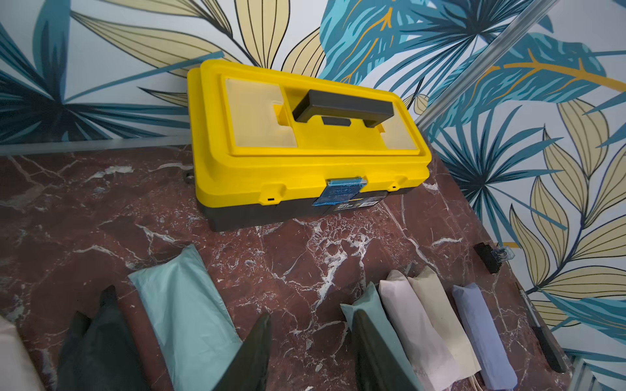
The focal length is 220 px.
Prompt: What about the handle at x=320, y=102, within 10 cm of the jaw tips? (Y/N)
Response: N

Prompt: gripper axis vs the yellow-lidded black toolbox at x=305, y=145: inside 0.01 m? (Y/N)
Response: N

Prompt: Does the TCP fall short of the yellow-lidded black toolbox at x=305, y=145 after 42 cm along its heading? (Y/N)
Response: N

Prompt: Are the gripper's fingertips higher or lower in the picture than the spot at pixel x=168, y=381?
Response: higher

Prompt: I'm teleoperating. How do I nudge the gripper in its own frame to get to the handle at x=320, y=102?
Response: right by 0.9 cm, up by 6.4 cm, forward by 19.3 cm

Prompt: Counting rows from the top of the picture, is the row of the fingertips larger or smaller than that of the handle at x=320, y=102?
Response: larger

